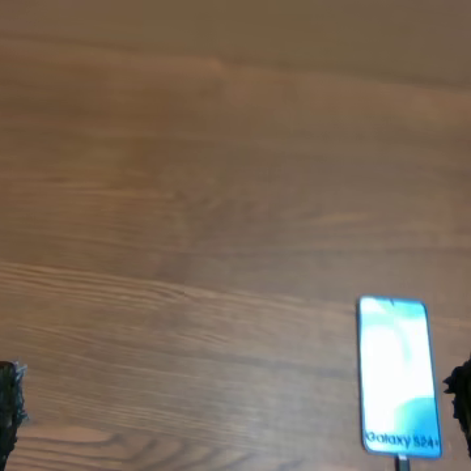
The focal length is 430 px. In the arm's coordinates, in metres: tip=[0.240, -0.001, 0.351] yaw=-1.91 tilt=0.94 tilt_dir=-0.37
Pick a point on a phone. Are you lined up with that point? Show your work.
Phone: pixel (399, 404)
Going straight down, the gripper lands at: (207, 442)
Offset right in the image ≈ 0.194 m
Offset up in the image ≈ 0.036 m
Image right, in the arm's axes = (cos(yaw), sin(yaw)) = (cos(-1.91), sin(-1.91)) = (-0.333, -0.943)
Image up, in the arm's axes = (-sin(yaw), cos(yaw)) = (0.943, -0.333)
Move = offset right × image right + offset up × image up = 0.194 × (-0.333, -0.943) + 0.036 × (0.943, -0.333) = (-0.031, -0.195) m
New position = tip + move = (0.240, -0.001) + (-0.031, -0.195) = (0.209, -0.196) m
Distance to move = √((-0.031)² + (-0.195)²) = 0.197 m
Lined up (within 0.02 m)? 0.197 ≥ 0.02, so no
